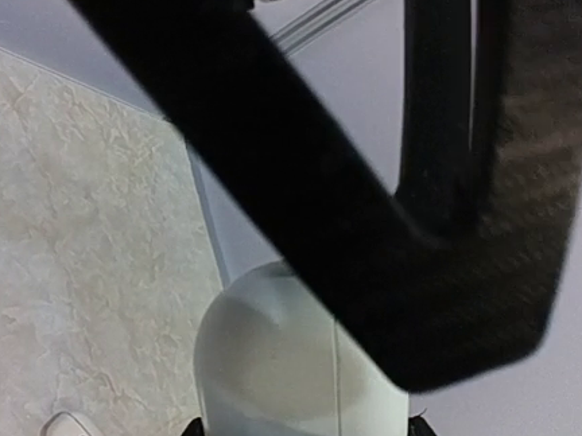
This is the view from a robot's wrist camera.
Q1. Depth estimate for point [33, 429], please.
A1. Roughly 29.7cm

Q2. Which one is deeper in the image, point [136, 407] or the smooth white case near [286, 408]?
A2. Point [136, 407]

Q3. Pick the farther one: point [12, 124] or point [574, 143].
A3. Point [12, 124]

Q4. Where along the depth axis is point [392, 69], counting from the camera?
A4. Roughly 57.1cm

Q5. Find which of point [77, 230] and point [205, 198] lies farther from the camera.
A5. Point [205, 198]

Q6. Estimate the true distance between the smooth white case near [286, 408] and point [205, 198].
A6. Roughly 62.1cm

